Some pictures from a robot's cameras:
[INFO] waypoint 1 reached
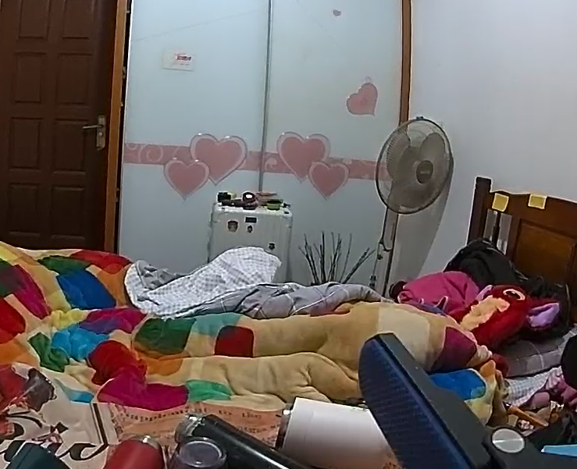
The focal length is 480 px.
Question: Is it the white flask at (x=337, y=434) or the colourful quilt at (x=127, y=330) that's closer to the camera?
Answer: the white flask

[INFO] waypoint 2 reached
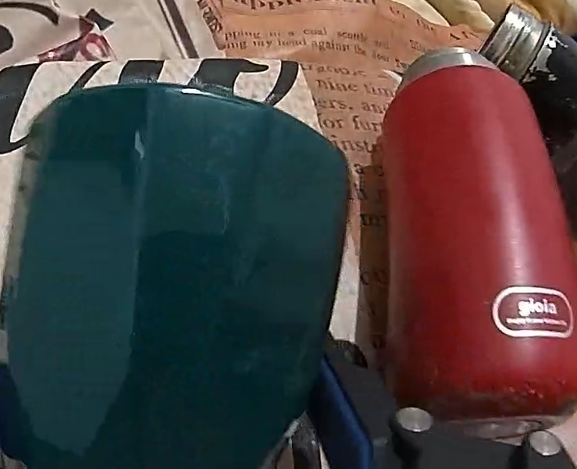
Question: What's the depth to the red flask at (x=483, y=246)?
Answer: 0.4 feet

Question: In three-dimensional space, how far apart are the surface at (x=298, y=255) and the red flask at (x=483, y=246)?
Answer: 0.2 feet

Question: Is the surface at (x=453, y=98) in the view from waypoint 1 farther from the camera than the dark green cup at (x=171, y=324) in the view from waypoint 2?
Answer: yes

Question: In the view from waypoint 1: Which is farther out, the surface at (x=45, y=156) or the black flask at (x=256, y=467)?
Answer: the surface at (x=45, y=156)

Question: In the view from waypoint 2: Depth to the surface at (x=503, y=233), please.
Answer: 0.4 feet

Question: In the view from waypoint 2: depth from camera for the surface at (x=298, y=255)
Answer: 0.3 feet

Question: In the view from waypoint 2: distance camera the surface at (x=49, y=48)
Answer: 0.8 feet

